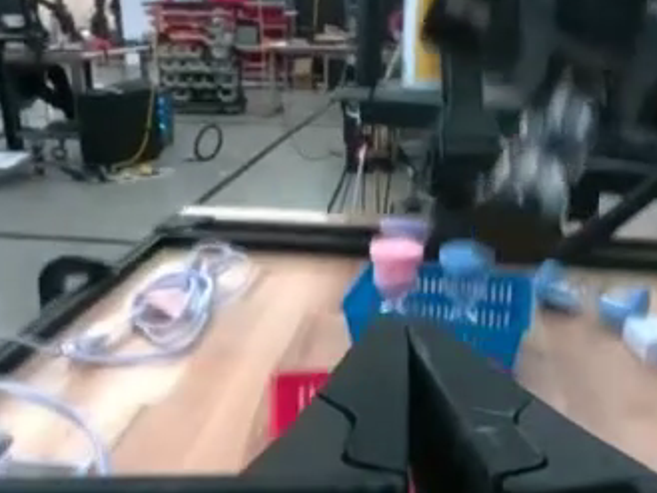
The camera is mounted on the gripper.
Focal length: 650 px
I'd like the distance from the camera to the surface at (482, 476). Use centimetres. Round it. 7 cm
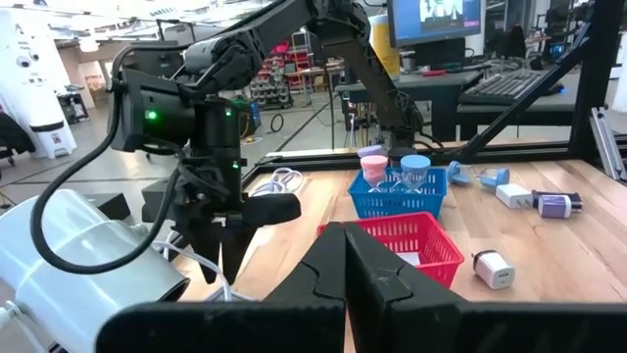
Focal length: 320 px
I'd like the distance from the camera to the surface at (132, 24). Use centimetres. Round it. 478 cm
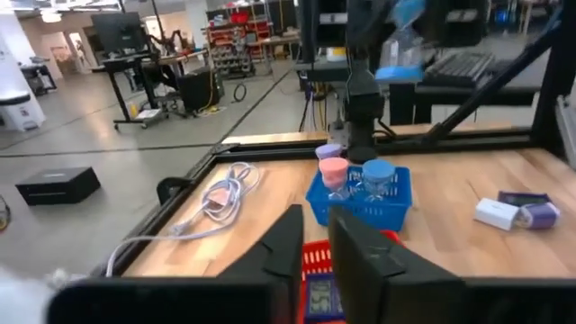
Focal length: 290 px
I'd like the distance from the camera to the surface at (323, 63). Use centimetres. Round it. 102 cm
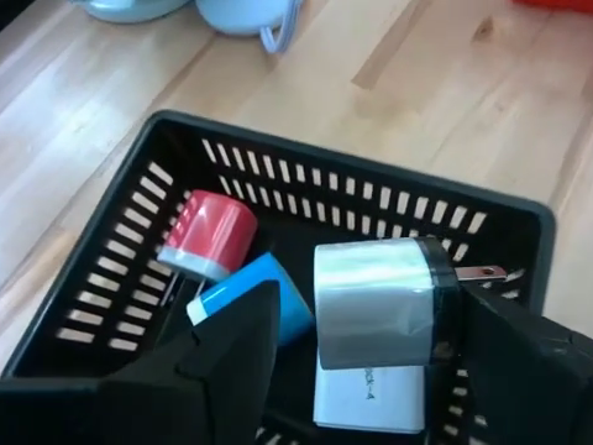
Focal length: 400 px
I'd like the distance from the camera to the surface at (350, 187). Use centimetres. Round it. 16 cm
